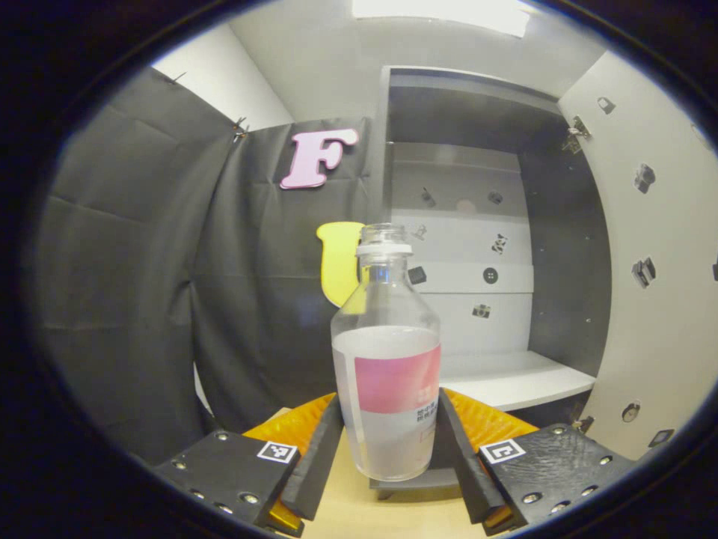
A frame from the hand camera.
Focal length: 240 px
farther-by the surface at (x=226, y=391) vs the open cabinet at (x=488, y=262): 255 millimetres
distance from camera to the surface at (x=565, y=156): 308 millimetres
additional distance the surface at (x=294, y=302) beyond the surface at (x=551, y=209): 404 millimetres
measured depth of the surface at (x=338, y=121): 961 millimetres
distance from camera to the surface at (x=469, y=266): 534 millimetres
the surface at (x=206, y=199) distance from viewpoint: 894 millimetres
